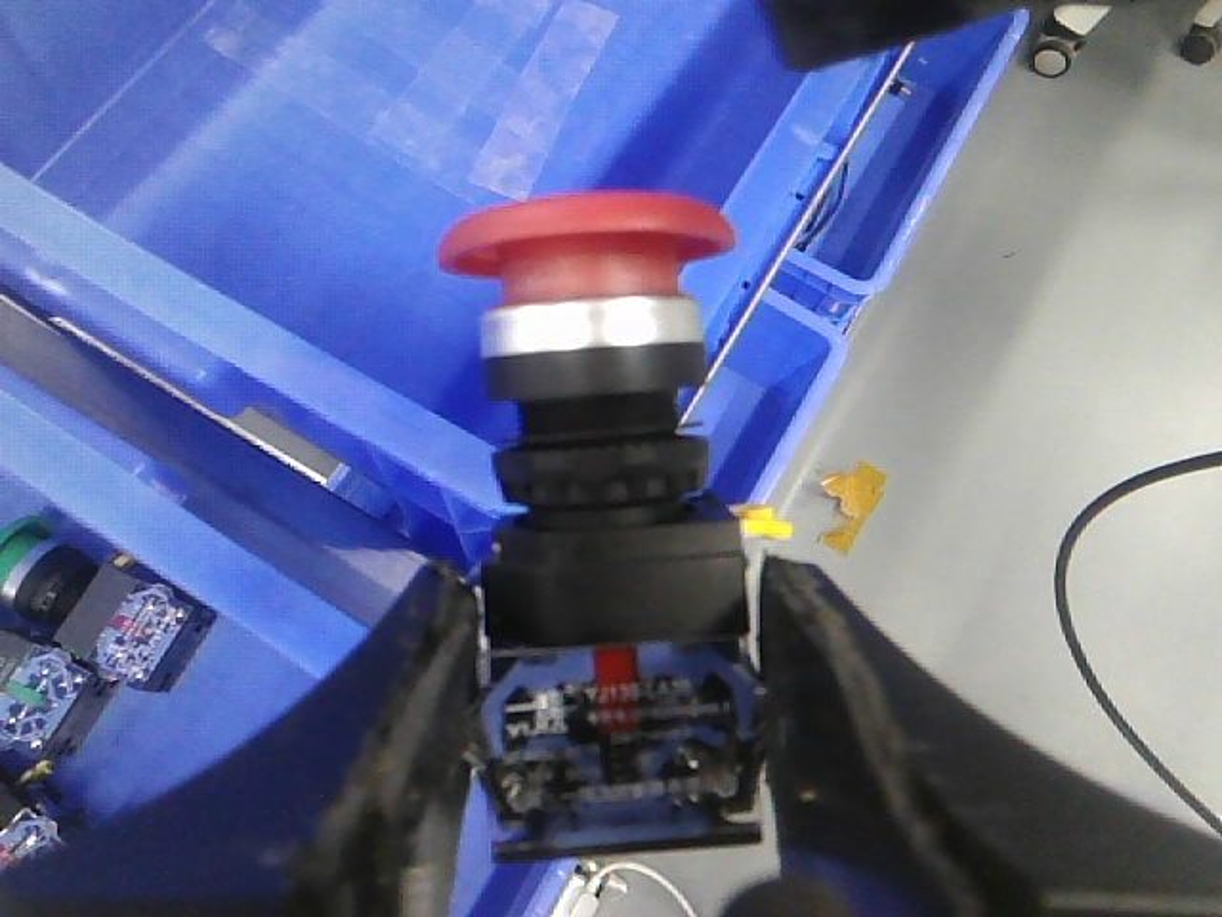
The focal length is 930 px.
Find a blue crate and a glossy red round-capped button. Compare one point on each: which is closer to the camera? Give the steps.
Blue crate: at (235, 176), depth ≈ 44.4 cm
Glossy red round-capped button: at (596, 243), depth ≈ 11.4 cm
Compare the depths: 11.4 < 44.4
Answer: glossy red round-capped button
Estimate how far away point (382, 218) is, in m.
0.448
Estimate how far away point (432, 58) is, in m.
0.484
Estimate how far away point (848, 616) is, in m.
0.105
